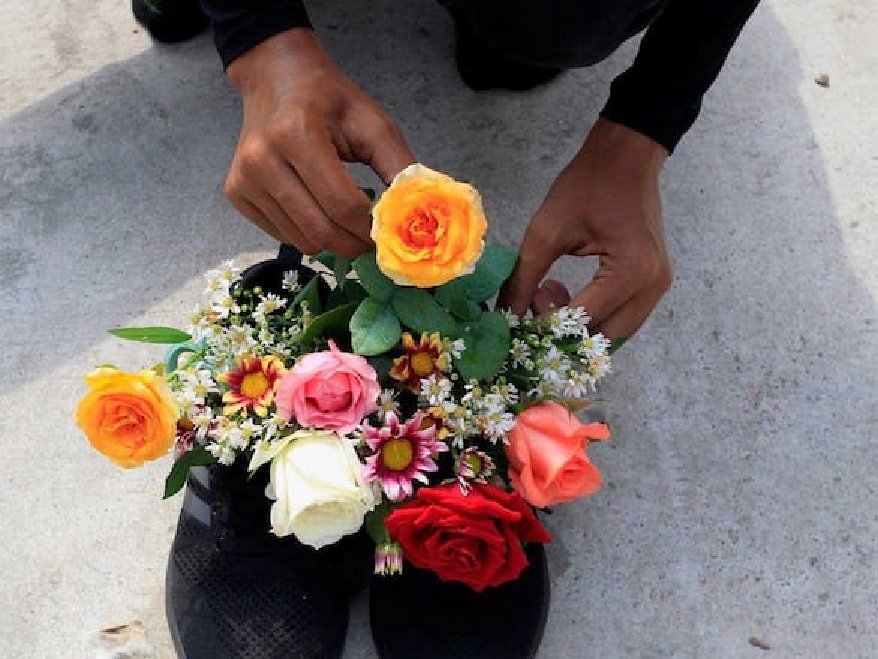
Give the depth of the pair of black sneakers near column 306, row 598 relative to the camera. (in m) 0.991 m.
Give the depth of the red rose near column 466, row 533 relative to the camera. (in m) 0.827 m.
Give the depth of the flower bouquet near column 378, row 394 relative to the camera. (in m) 0.846 m.
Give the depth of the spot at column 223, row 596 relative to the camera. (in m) 0.990 m.
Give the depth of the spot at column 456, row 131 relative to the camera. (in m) 1.236 m.
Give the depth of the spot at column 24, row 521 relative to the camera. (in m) 1.078 m.
